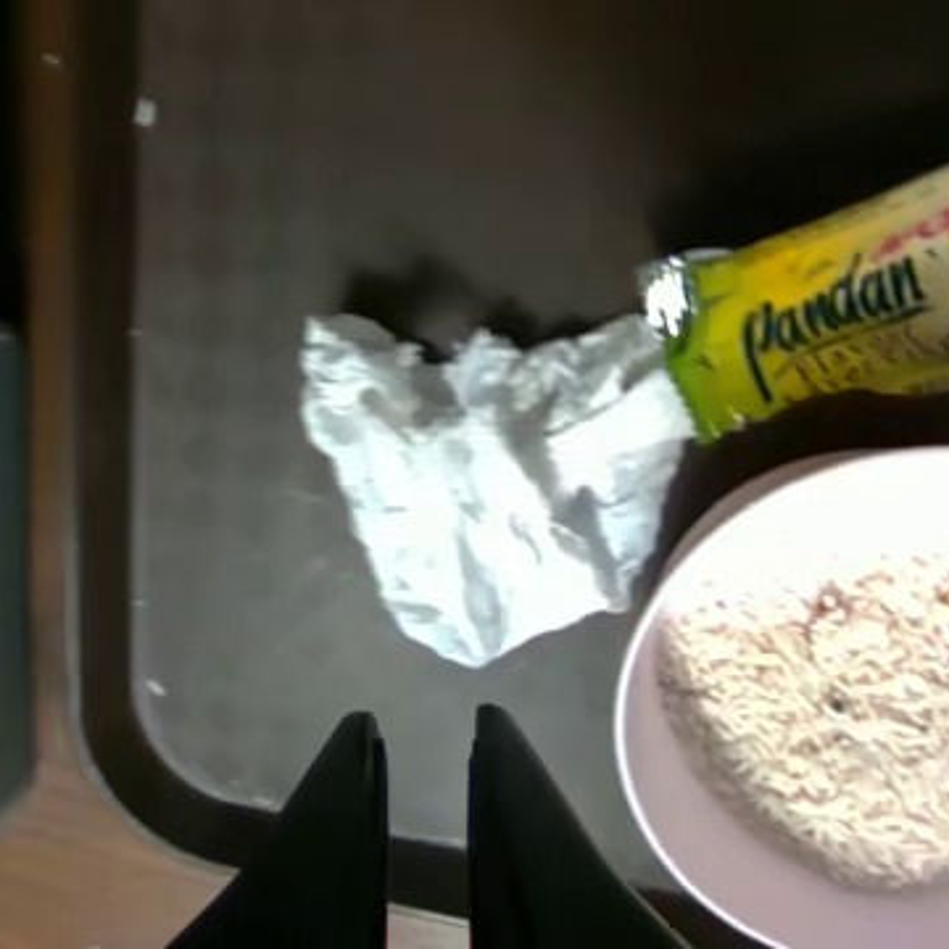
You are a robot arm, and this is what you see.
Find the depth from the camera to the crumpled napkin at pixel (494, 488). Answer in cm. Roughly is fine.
20 centimeters

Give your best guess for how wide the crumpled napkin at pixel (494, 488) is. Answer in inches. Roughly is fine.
3 inches

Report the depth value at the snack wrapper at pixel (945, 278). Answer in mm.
180 millimeters

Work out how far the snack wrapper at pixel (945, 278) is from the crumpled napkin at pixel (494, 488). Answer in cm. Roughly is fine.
11 centimeters

